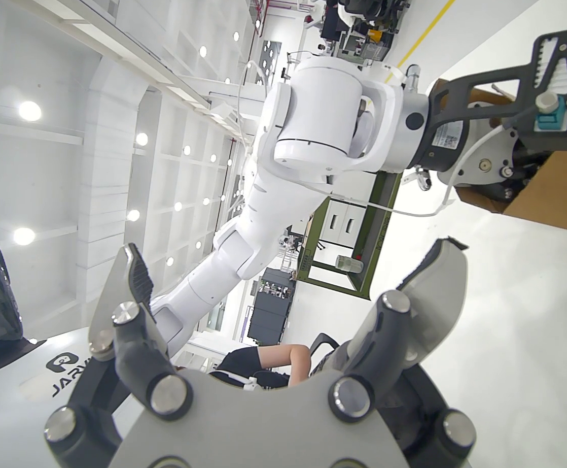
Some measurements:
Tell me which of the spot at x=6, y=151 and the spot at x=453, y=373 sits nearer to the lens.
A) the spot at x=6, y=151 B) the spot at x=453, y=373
B)
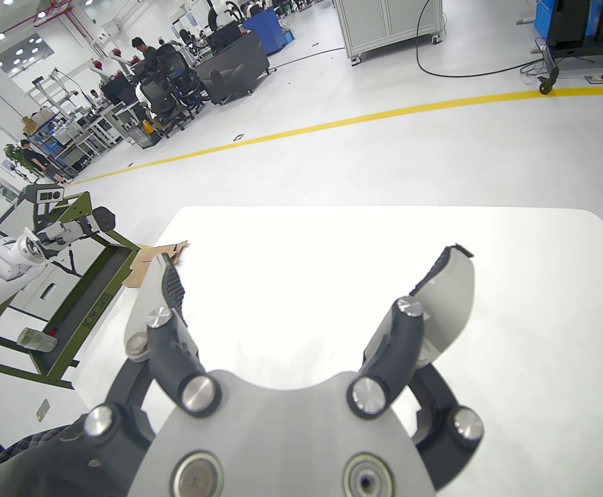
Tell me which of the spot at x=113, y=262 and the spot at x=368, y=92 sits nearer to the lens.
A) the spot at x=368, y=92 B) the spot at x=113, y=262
B)
